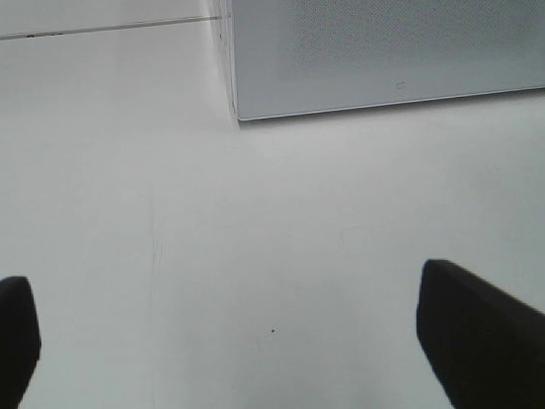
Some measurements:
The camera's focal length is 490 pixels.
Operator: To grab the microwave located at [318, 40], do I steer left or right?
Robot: right
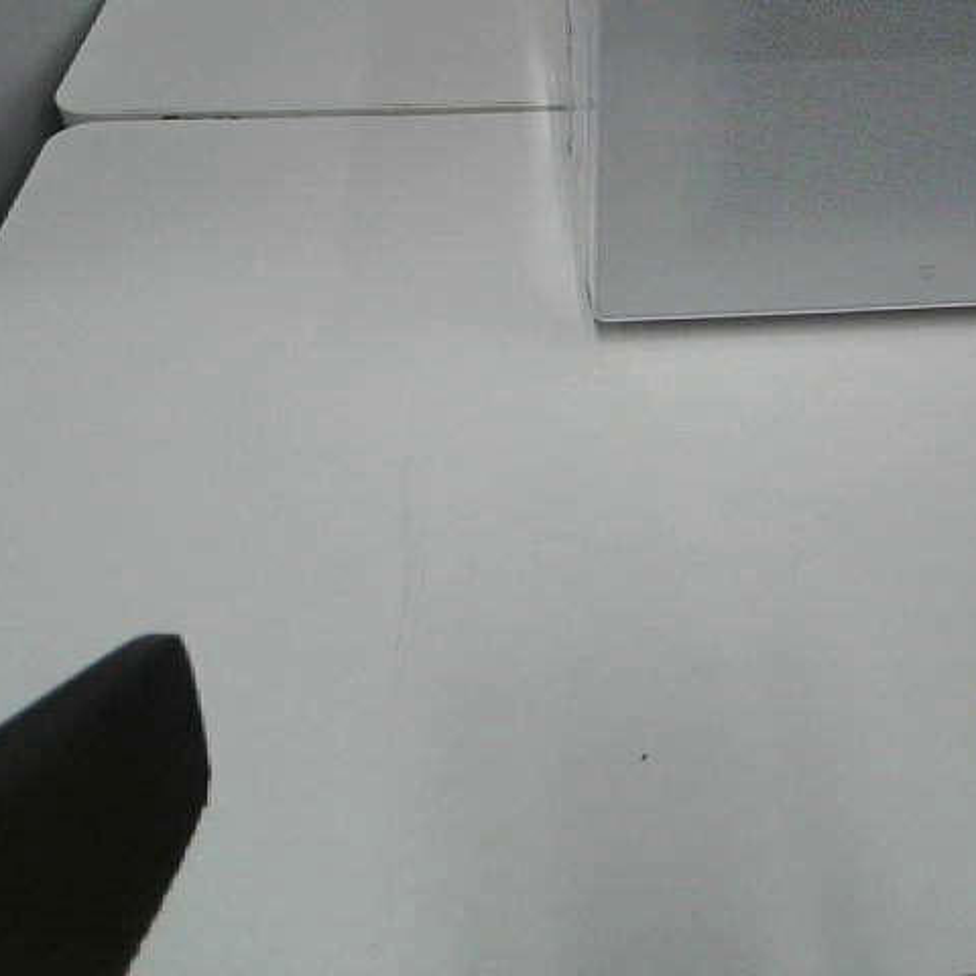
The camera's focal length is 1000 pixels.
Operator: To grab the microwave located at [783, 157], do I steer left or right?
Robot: right
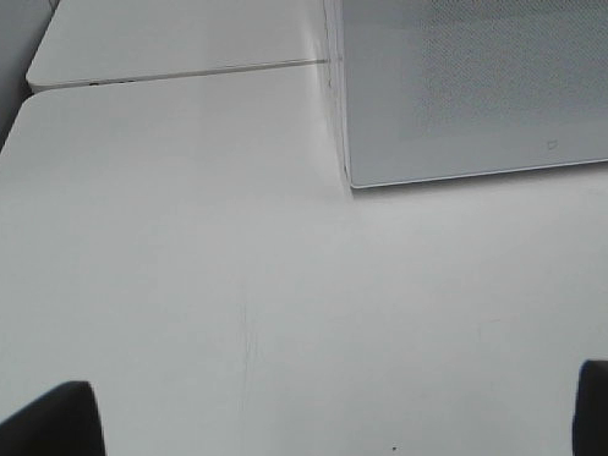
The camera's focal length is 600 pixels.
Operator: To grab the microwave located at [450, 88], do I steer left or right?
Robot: right
